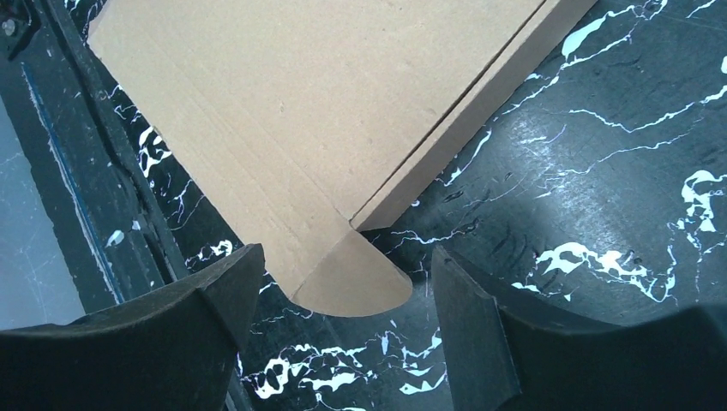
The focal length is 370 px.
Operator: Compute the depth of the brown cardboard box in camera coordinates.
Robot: 20.9 centimeters.
